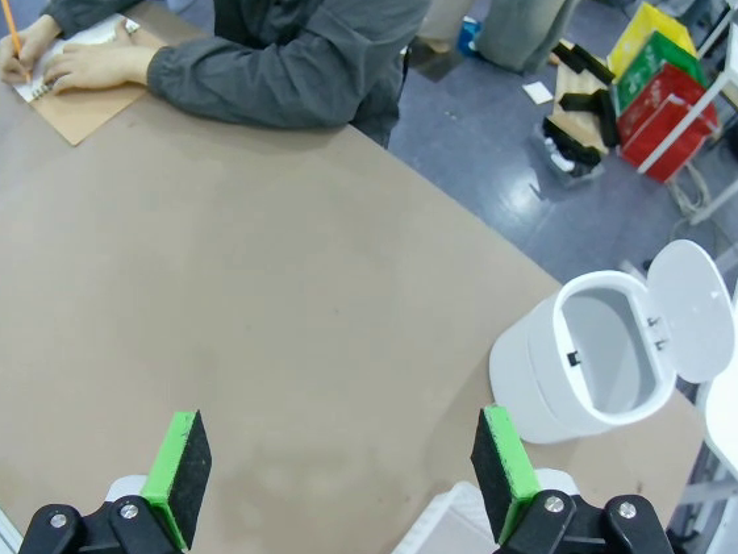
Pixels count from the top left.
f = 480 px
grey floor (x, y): [507, 105]
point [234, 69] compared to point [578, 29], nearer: Point [234, 69].
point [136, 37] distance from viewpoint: 60.0 cm.
